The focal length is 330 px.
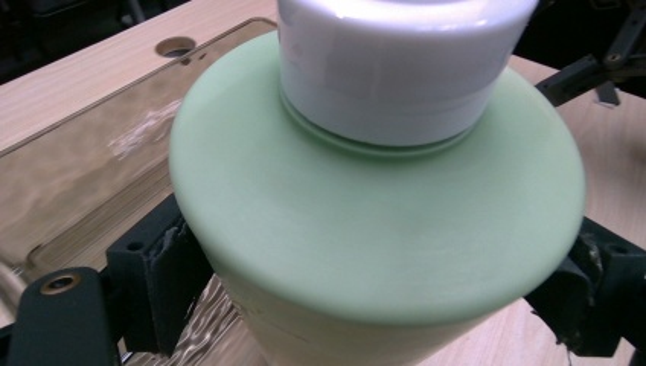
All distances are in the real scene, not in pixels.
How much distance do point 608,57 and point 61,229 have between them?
39.8cm

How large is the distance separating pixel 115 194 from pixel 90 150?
0.05m

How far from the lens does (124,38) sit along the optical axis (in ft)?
1.38

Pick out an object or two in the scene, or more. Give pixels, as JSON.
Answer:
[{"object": "green bottle", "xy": [381, 214]}]

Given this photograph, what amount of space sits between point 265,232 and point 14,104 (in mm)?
426

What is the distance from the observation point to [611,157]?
33.1 cm

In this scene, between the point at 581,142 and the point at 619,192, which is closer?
the point at 619,192

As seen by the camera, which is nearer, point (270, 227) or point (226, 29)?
point (270, 227)

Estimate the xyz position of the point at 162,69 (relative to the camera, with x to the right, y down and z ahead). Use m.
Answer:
(-0.127, -0.090, 0.259)

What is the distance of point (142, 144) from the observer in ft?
0.89

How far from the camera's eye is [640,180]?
12.31 inches

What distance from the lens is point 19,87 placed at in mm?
352

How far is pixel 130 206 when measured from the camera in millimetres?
265

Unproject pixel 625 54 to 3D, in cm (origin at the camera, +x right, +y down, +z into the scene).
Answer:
(18.3, -7.8, 20.0)

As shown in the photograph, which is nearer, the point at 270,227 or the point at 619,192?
the point at 270,227

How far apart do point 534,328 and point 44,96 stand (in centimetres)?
49.0

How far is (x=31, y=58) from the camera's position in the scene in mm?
1299

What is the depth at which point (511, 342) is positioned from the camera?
214 mm
